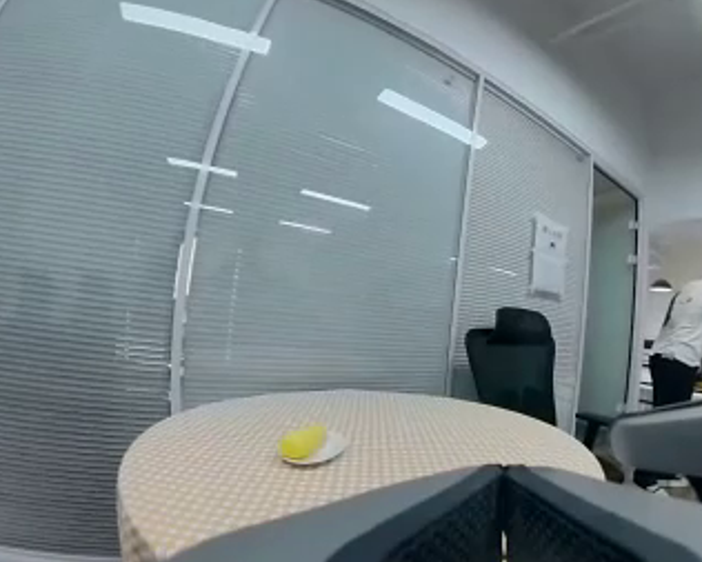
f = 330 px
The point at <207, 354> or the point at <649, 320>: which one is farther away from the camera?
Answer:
The point at <649, 320>.
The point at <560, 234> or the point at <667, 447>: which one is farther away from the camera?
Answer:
The point at <560, 234>.
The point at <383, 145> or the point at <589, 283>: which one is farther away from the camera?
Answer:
The point at <589, 283>.
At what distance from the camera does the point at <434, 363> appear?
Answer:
1.45 m.
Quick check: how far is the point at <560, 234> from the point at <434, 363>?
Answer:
1.16 m.
